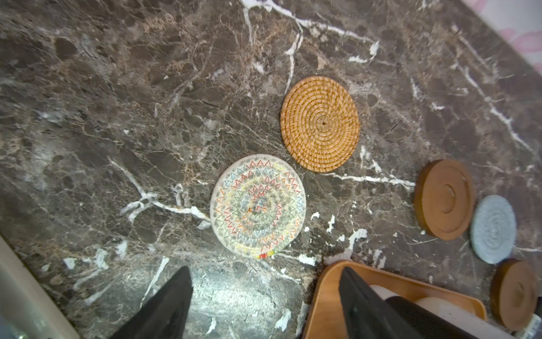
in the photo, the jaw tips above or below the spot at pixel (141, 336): Above.
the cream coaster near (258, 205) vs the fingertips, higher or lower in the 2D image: Higher.
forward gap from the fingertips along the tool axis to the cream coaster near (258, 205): 10 centimetres.
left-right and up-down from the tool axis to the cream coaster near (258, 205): Left by 1 centimetre / down by 4 centimetres.
